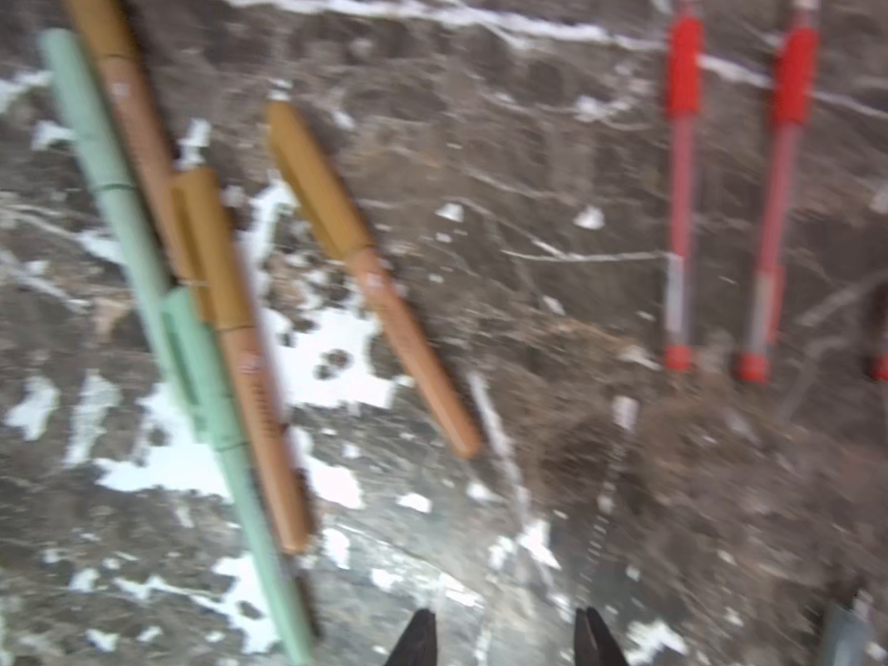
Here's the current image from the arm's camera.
Question: Relative to the gripper, where exactly is the capped pens located at [247, 373]: left/right, above/below, ahead/behind, in mm? Number only. Positive means right and down and forward.
Answer: [-94, -16, +71]

